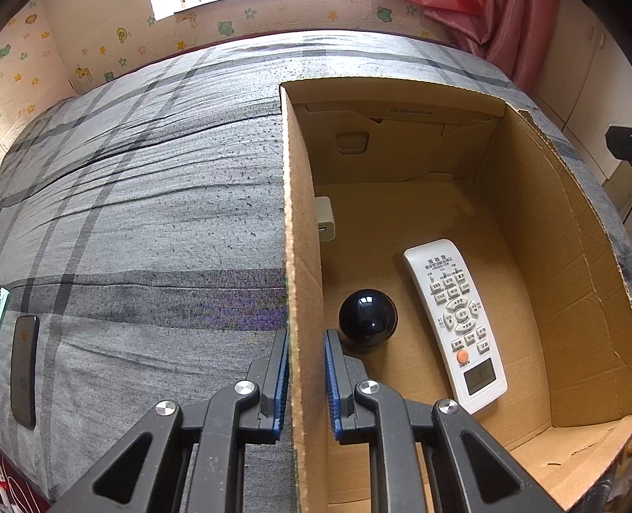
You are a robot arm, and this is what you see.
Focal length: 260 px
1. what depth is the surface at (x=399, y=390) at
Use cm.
15.9 cm
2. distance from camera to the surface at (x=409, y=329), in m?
0.181 m
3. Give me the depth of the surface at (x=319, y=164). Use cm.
23.6 cm
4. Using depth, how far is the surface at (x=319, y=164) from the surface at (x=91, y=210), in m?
0.324 m
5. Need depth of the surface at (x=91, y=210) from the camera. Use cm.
26.2 cm
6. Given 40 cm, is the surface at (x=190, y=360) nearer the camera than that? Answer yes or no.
Yes
